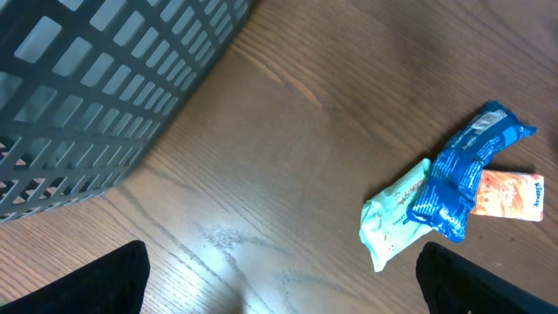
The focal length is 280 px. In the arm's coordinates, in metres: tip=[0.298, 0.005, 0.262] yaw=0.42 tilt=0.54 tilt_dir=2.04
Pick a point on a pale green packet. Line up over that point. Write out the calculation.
Pale green packet: pixel (388, 232)
Going straight down, the gripper lands at: (285, 202)
Error right in the image: about 0.120 m
Error up in the image: about -0.031 m
Image right, in the arm's axes = (cos(yaw), sin(yaw)) = (cos(0.42), sin(0.42)) = (0.913, 0.408)
Image up, in the arm's axes = (-sin(yaw), cos(yaw)) = (-0.408, 0.913)
Move = error right * image right + error up * image up = 0.120 * (0.913, 0.408) + (-0.031) * (-0.408, 0.913) = (0.122, 0.021) m
Goal = tip + move = (0.298, 0.005) + (0.122, 0.021) = (0.420, 0.026) m
Distance to move = sqrt(0.122^2 + 0.021^2) = 0.124 m
Lined up already (within 0.02 m)? 0.124 >= 0.02, so no
